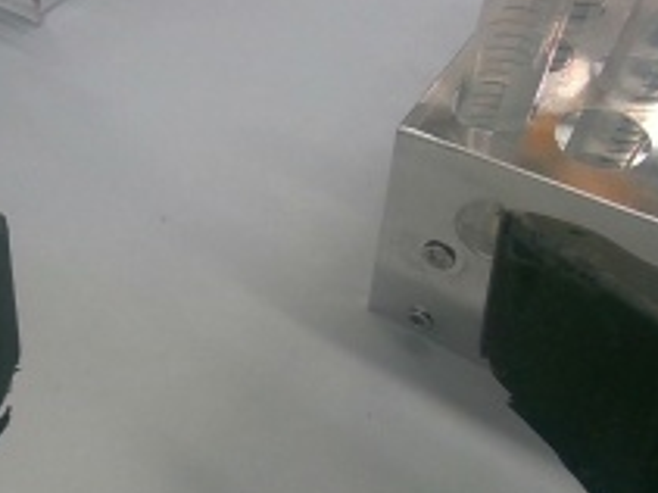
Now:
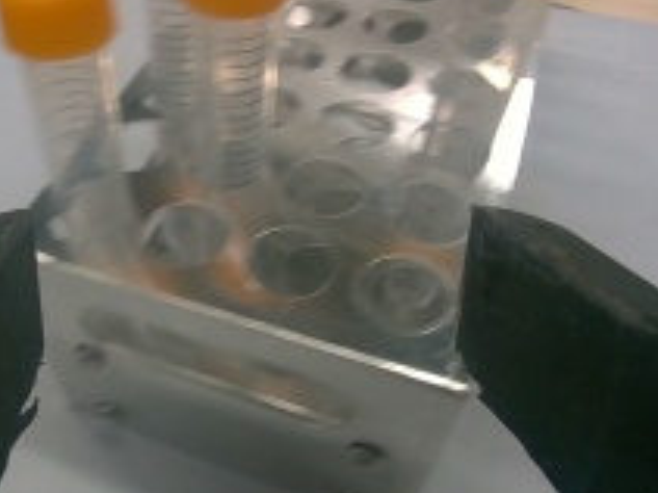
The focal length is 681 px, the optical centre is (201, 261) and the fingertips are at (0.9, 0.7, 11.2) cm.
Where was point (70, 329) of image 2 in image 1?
[434, 223]
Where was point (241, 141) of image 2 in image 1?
out of view
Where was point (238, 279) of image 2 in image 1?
out of view
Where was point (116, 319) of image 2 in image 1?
[506, 217]
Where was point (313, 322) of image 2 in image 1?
out of view
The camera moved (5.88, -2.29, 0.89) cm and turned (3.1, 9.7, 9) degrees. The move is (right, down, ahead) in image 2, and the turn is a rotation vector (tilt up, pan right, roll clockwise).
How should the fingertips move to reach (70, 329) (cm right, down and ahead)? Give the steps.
Same point in image 1: (434, 223)
Lens distortion: small
With the camera's turn undone = (434, 223) rotated by (-3.1, -9.7, -9) degrees = (306, 235)
Shift in x = 306 - 70 = 236 px
Pixels from centre = 306 - 201 = 105 px
Depth = (focal length · move right - pixels from centre · move ahead) / shift = (681 · 5.88 - 105 · 0.89) / 236 = (4004.28 - 93.45) / 236 = 3910.83 / 236 = 16.6 cm
Right of the camera = (x - centre x) · depth / focal length = (70 - 201) · 16.6 / 681 = -3.2 cm
Down from the camera = (y - centre y) · depth / focal length = (329 - 261) · 16.6 / 681 = 1.7 cm
From the fingertips = (right, down, depth) - fingertips = (-3.2, 1.7, 16.6) - (0.9, 0.7, 11.2) = (-4.1, 1.0, 5.4) cm
Between the fingers? no
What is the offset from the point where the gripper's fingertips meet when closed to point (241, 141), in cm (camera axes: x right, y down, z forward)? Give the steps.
Same point in image 1: out of view, so can't triangulate
Depth by eye ≈ 14.8 cm
Right of the camera = (x - centre x) · depth / focal length = (241 - 201) · 14.8 / 681 = 0.9 cm
Down from the camera = (y - centre y) · depth / focal length = (141 - 261) · 14.8 / 681 = -2.6 cm
From the fingertips = (right, down, depth) - fingertips = (0.9, -2.6, 14.8) - (0.9, 0.7, 11.2) = (0.0, -3.3, 3.6) cm
Between the fingers? no
